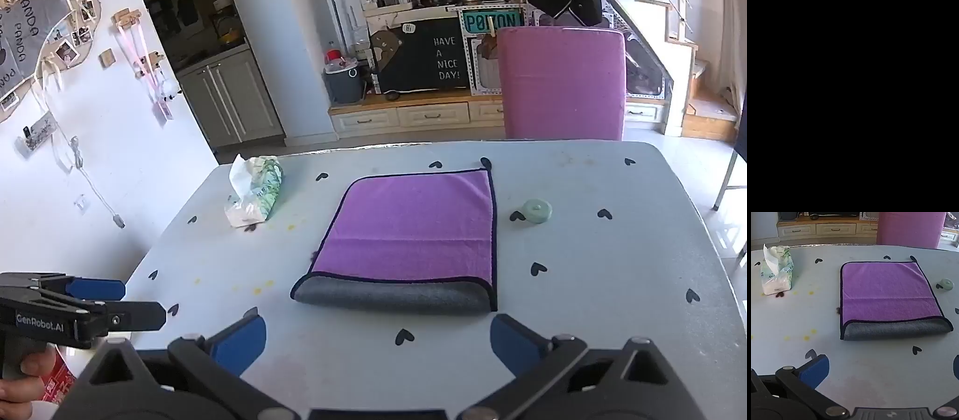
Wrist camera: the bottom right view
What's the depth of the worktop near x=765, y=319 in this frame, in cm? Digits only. 49.7
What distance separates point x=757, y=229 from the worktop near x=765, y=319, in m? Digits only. 2.160
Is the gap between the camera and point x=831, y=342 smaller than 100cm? Yes.
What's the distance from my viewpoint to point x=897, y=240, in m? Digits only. 1.989
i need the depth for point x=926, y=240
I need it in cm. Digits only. 200.6
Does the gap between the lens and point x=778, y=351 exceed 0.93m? No.
